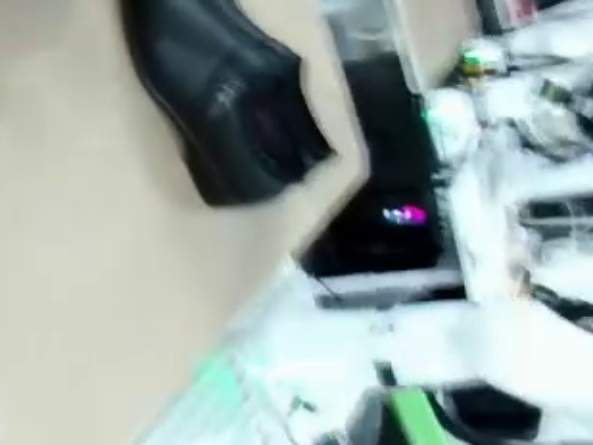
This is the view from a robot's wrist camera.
please estimate depth for the spot at pixel (158, 355)
Options: 1123 mm | 571 mm
=> 571 mm
Depth reading at the spot at pixel (407, 52)?
Options: 969 mm | 518 mm | 1812 mm | 3389 mm
=> 1812 mm
Estimate how far from the lens the spot at pixel (486, 234) is.
Options: 4261 mm | 2227 mm
=> 2227 mm
Distance from camera: which is greater, the spot at pixel (196, 250) or the spot at pixel (332, 426)?
Options: the spot at pixel (196, 250) | the spot at pixel (332, 426)
=> the spot at pixel (332, 426)
If you stretched a string from the spot at pixel (313, 401) straight to the spot at pixel (158, 355), how long would it be?
Options: 1333 mm | 258 mm | 771 mm | 446 mm
=> 446 mm
Please report the distance between the lens and the spot at pixel (269, 357).
Options: 4575 mm | 956 mm | 2091 mm | 437 mm
=> 956 mm
distance from camera to the spot at pixel (313, 401)?
Options: 969 mm | 222 mm | 464 mm | 2025 mm
=> 969 mm
